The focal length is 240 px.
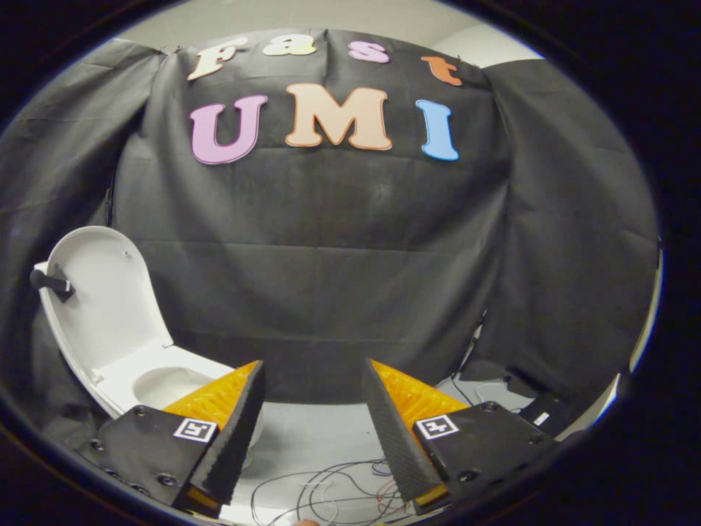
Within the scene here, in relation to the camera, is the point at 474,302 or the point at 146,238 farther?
the point at 474,302

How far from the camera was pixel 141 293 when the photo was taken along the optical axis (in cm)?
47.1

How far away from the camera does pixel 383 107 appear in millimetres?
653

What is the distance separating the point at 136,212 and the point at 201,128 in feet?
1.39

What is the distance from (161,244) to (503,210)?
4.274 ft

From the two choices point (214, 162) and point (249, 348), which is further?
point (249, 348)

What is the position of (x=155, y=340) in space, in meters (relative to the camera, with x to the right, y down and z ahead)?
(-0.546, 0.251, 0.480)

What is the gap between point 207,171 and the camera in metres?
0.63

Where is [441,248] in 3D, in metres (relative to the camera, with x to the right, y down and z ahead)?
(0.320, -0.059, 0.798)

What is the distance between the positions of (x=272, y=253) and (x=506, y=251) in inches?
34.90

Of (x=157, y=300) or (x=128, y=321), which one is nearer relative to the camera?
(x=128, y=321)

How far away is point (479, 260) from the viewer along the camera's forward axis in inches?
31.78

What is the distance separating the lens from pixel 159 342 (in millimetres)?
485

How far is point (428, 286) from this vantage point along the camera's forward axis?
808 mm

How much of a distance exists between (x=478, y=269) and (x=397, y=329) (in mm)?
397

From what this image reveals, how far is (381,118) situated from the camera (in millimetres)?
656

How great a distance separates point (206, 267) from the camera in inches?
26.92

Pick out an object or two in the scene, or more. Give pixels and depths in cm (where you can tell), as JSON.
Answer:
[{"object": "floor", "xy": [312, 438], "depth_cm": 51.3}, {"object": "dark strap", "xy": [52, 281]}, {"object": "lid", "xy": [97, 293]}, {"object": "bowl", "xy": [166, 380]}]
